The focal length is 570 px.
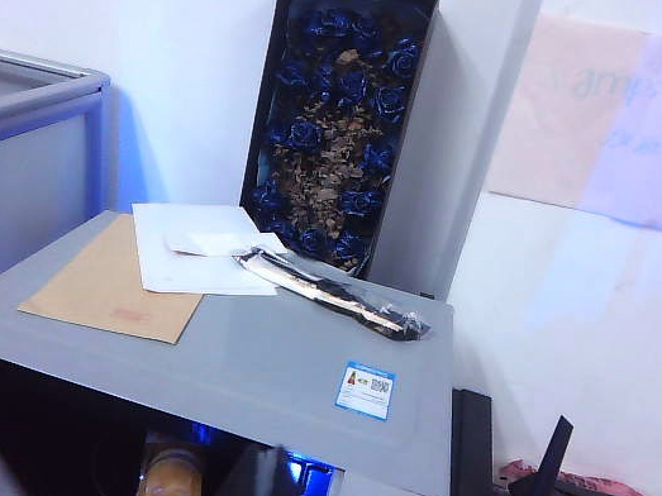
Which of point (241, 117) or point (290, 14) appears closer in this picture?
point (290, 14)

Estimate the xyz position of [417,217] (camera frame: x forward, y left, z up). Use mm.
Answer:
(954, -143, 52)

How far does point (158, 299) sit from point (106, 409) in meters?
0.132

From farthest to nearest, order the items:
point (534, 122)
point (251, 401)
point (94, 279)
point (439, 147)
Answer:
point (439, 147) → point (534, 122) → point (94, 279) → point (251, 401)

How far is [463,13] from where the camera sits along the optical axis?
0.815 m

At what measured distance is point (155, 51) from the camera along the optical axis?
3.044ft

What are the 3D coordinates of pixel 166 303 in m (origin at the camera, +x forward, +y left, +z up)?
(0.564, 0.162, -0.054)

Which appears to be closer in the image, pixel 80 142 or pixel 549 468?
pixel 549 468

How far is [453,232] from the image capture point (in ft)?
2.932

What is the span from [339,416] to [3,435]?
0.379 m

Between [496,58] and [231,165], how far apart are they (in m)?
0.460

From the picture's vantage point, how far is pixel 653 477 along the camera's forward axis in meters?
0.846

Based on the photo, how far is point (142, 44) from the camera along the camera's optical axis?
927 millimetres

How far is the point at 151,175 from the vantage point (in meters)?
1.026

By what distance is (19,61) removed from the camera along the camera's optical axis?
935 millimetres

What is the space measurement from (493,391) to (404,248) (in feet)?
0.886

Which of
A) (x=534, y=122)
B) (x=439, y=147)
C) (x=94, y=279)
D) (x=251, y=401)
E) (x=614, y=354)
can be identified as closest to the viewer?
(x=251, y=401)

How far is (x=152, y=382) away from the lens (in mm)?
468

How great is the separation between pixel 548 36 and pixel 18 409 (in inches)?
27.83

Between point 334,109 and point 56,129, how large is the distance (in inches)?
16.16

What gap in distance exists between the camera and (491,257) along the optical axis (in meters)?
0.757

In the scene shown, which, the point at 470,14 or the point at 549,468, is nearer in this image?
the point at 549,468

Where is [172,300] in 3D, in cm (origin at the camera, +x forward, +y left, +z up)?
(57.0, 15.7, -5.2)
